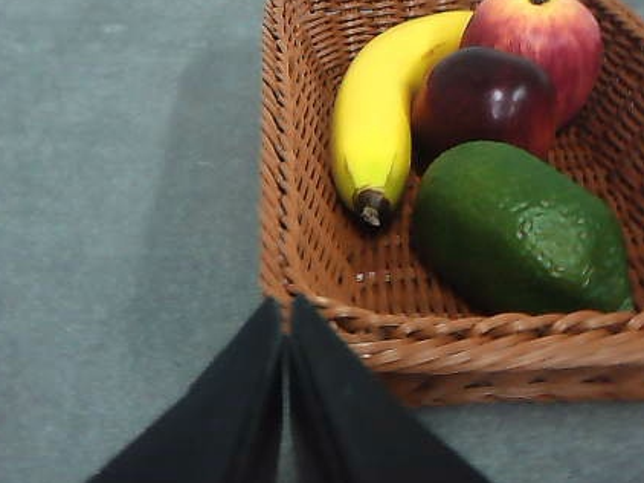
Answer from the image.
Operator: Rejecting the object shown lower in the frame, which of the red apple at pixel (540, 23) or the avocado would be chosen?
Robot: The red apple.
Operator: Suppose the image is a map with north at the top. Is the avocado north of the red apple?
Robot: No.
Operator: If the gripper and the red apple were listed in the camera's left-to-right order, would the red apple come last?
Robot: Yes.
Operator: If you counted objects on each side of the photo's vertical midline, which side's count, right or left, would include the avocado?
Robot: Right.
